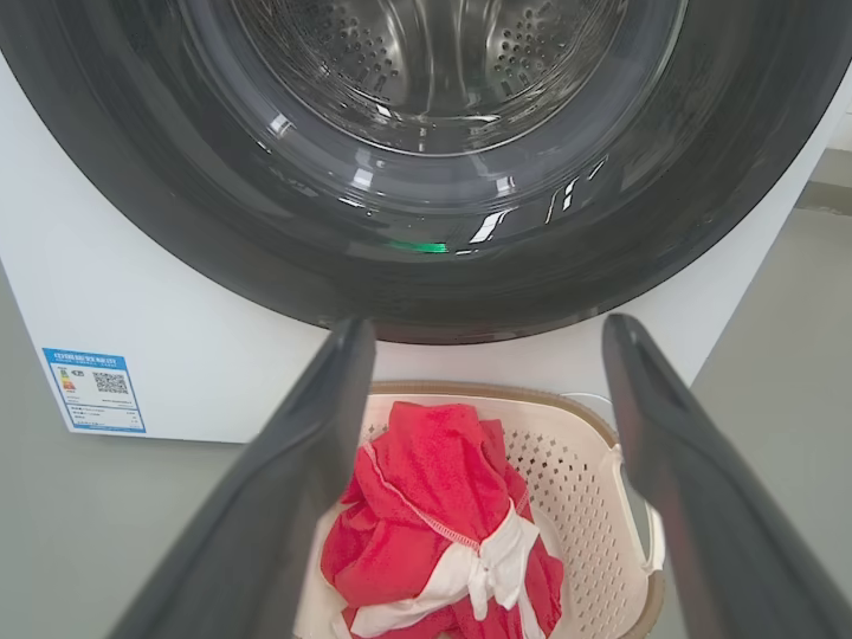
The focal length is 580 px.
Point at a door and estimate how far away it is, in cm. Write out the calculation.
Pixel: (735, 63)
Opposite edges: (20, 86), (838, 86)
Size in pixels = 838 - 20 = 818 px
Actual size ≈ 48.0 cm
Depth = focal length × actual size / size in pixels = 580 × 48.0 / 818 = 34.0 cm
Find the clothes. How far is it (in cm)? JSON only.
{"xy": [427, 527], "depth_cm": 40.3}
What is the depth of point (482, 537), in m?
0.39
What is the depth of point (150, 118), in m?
0.35
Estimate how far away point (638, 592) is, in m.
0.42
